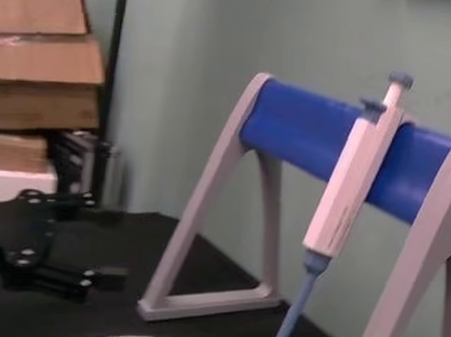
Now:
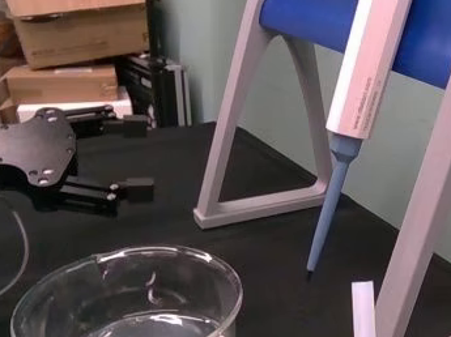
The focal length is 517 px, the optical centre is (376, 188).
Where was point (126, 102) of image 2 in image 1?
[51, 176]
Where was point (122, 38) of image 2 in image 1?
[59, 113]
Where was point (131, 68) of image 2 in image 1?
[62, 143]
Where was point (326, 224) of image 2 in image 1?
[289, 329]
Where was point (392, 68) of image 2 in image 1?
[365, 200]
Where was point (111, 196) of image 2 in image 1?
[86, 282]
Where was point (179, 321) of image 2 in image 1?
out of view
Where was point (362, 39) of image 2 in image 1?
[346, 175]
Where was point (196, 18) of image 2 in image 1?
[143, 107]
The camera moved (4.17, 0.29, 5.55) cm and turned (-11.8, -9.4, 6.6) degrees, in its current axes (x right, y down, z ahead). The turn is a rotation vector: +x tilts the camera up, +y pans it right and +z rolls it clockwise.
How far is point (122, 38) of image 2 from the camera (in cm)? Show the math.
Match in image 1: (59, 113)
Lens distortion: small
Corrected for the turn = (59, 113) rotated by (11.8, 9.4, -6.6) degrees = (143, 42)
Disparity in x = 143 - 122 = 21 px
Pixels from centre = 143 - 376 = -233 px
Depth = (focal length × move right - pixels from centre × move ahead) / disparity = (517 × 4.17 - (-233) × 5.55) / 21 = (2155.89 - (-1293.15)) / 21 = 3449.04 / 21 = 164.2 cm
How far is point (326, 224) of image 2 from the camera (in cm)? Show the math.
Match in image 1: (289, 329)
Lens distortion: small
Corrected for the turn = (289, 329) rotated by (11.8, 9.4, -6.6) degrees = (386, 222)
Disparity in x = 386 - 326 = 60 px
Pixels from centre = 386 - 376 = 10 px
Depth = (focal length × move right - pixels from centre × move ahead) / disparity = (517 × 4.17 - 10 × 5.55) / 60 = (2155.89 - 55.5) / 60 = 2100.39 / 60 = 35.0 cm
